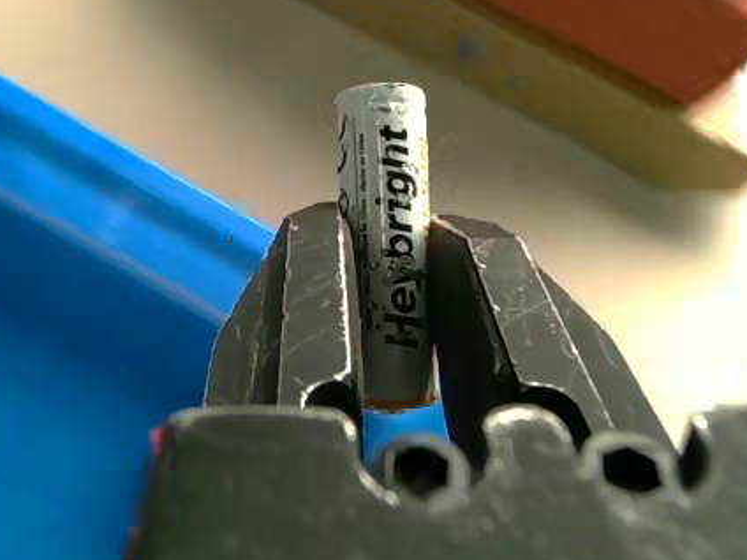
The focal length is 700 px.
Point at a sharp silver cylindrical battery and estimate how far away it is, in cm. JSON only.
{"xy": [383, 245], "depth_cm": 9.8}
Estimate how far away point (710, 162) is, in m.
0.299
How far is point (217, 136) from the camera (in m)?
0.281
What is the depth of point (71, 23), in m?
0.293
